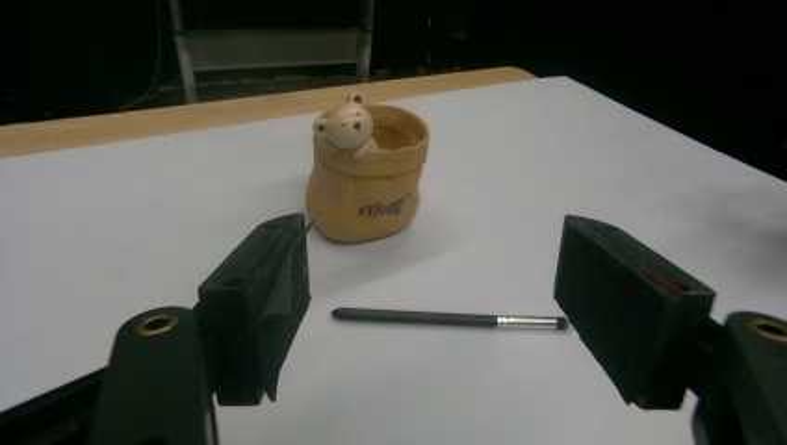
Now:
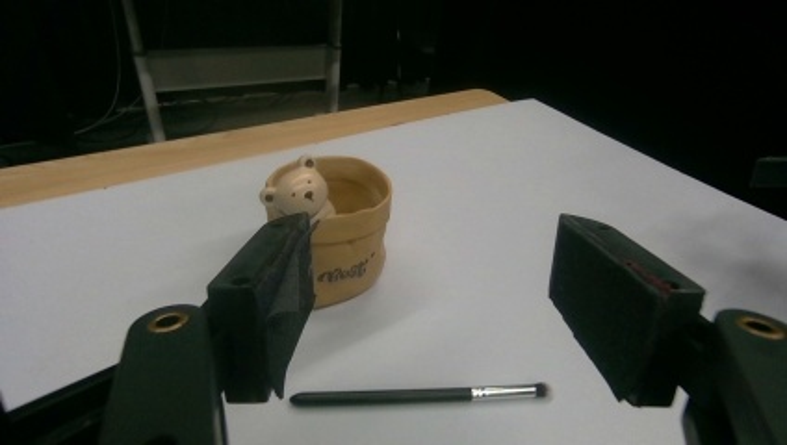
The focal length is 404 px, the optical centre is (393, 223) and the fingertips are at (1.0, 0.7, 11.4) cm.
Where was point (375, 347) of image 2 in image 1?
[409, 278]
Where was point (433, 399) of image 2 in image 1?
[461, 323]
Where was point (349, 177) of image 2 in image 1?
[389, 124]
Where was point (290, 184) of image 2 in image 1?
[340, 116]
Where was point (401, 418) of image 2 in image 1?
[432, 336]
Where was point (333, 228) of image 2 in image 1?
[375, 162]
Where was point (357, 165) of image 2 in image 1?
[397, 114]
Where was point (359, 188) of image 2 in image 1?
[397, 135]
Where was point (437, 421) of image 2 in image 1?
[464, 341]
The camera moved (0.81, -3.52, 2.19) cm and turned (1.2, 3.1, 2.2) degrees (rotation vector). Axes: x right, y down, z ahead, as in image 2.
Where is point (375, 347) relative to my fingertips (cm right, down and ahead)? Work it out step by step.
Same point in image 1: (409, 278)
Lens distortion: small
Without the rotation = (409, 278) rotated by (-1.2, -3.1, -2.2) degrees = (389, 286)
Disparity in y = 286 − 347 = -61 px
Pixels from centre = 286 − 223 = 63 px
Depth = (focal length × move down − pixels from centre × move ahead) / disparity = (404 × (-3.52) − 63 × 2.19) / (-61) = (-1422.08 − 137.97) / (-61) = -1560.05 / (-61) = 25.6 cm
Right of the camera = (x − centre x) × depth / focal length = (375 − 393) × 25.6 / 404 = -1.1 cm
Down from the camera = (y − centre y) × depth / focal length = (347 − 223) × 25.6 / 404 = 7.9 cm
Offset = (right, down, depth) − fingertips = (-1.1, 7.9, 25.6) − (1.0, 0.7, 11.4) = (-2.1, 7.2, 14.2) cm
Between the fingers? no
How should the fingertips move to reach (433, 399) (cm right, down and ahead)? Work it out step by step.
Same point in image 1: (461, 323)
Lens distortion: small
Without the rotation = (461, 323) rotated by (-1.2, -3.1, -2.2) degrees = (443, 329)
Disparity in y = 329 − 399 = -70 px
Pixels from centre = 329 − 223 = 106 px
Depth = (focal length × move down − pixels from centre × move ahead) / disparity = (404 × (-3.52) − 106 × 2.19) / (-70) = (-1422.08 − 232.14) / (-70) = -1654.22 / (-70) = 23.6 cm
Right of the camera = (x − centre x) × depth / focal length = (433 − 393) × 23.6 / 404 = 2.3 cm
Down from the camera = (y − centre y) × depth / focal length = (399 − 223) × 23.6 / 404 = 10.3 cm
Offset = (right, down, depth) − fingertips = (2.3, 10.3, 23.6) − (1.0, 0.7, 11.4) = (1.3, 9.6, 12.2) cm
Between the fingers? no
